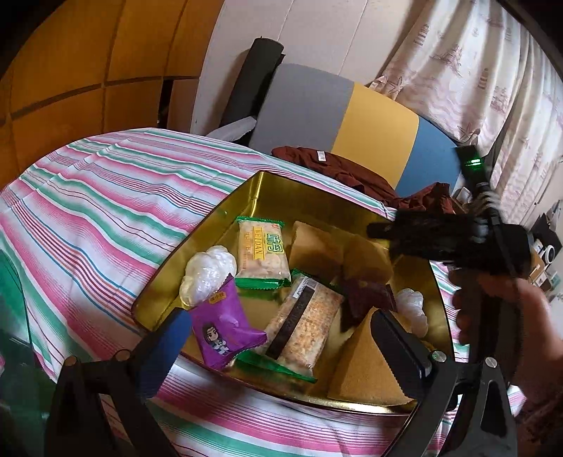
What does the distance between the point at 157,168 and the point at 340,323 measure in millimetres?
388

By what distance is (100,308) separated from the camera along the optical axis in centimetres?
13.9

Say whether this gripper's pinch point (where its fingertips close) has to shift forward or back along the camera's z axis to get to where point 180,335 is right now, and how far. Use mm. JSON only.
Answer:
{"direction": "back", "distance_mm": 40}

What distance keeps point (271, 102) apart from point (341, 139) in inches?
14.51

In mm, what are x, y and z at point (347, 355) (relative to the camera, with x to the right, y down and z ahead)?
(53, 86, 147)

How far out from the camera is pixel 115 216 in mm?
223

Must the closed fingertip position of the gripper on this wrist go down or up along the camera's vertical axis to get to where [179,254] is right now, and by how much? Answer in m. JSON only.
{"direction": "up", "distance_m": 0.027}

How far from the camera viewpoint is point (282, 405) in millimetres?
133

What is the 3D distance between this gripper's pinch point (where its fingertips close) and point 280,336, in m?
0.04

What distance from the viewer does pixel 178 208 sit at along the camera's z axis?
0.27 metres

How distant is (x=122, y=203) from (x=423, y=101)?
1.32 m

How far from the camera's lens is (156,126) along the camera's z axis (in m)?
0.84

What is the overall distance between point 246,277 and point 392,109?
1.08 metres

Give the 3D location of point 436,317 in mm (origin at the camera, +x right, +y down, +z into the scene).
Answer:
(182, 84, 191)

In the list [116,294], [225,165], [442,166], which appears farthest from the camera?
[442,166]

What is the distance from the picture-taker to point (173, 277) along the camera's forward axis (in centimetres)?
16.1

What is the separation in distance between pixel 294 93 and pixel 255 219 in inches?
34.19

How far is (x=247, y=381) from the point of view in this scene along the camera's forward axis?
13.9 centimetres

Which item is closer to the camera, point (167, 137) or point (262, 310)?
point (262, 310)

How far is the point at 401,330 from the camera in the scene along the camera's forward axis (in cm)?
8.1

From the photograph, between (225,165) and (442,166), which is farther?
(442,166)

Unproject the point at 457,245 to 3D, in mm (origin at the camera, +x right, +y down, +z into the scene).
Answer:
(129, 0, 118)

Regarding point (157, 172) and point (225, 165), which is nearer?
point (157, 172)

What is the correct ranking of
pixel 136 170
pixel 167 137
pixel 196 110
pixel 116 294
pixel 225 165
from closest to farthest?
pixel 116 294, pixel 136 170, pixel 225 165, pixel 167 137, pixel 196 110

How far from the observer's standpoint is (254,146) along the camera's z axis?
94.9cm

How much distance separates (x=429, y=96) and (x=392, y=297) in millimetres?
1206

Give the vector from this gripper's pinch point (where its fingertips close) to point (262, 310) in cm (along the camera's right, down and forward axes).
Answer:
(-1.6, 2.7, 6.6)
